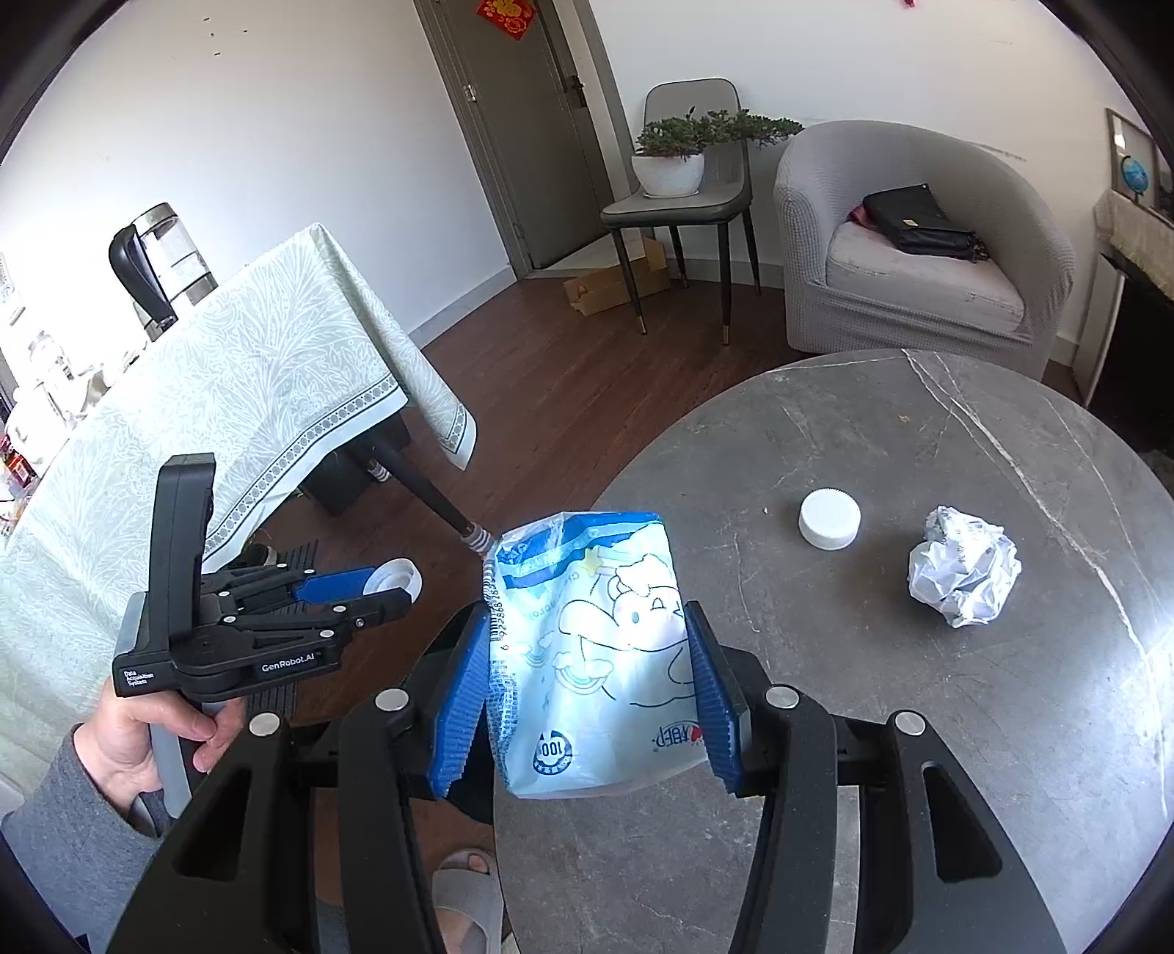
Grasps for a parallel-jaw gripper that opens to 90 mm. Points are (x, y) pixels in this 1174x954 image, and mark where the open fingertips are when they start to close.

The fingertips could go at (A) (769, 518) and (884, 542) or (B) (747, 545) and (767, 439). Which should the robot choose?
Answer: A

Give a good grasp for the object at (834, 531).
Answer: [[780, 509], [877, 535]]

